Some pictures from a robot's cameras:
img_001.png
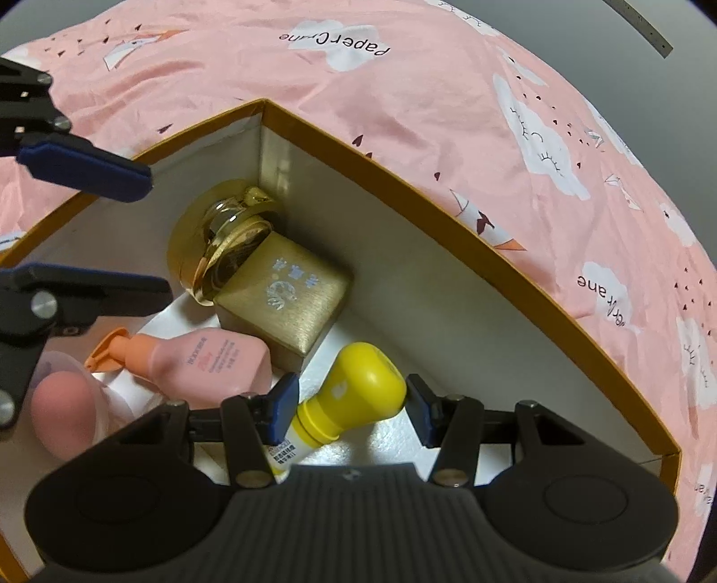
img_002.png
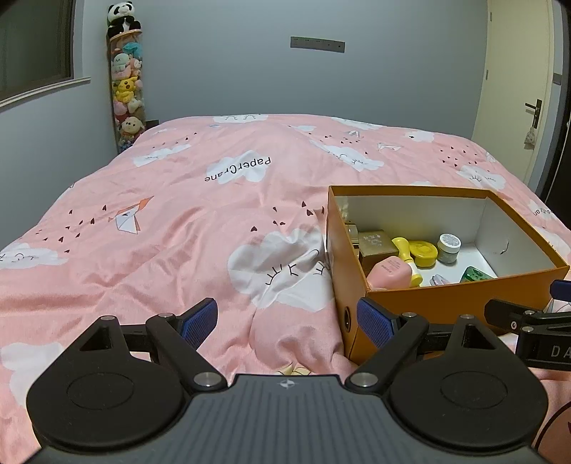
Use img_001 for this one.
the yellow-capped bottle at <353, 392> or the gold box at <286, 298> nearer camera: the yellow-capped bottle
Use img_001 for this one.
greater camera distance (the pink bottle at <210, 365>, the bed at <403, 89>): the bed
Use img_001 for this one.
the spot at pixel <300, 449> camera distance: 13.8cm
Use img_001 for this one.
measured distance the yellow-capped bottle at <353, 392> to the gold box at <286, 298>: 7.2cm
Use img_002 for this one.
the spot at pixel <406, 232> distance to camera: 40.5cm
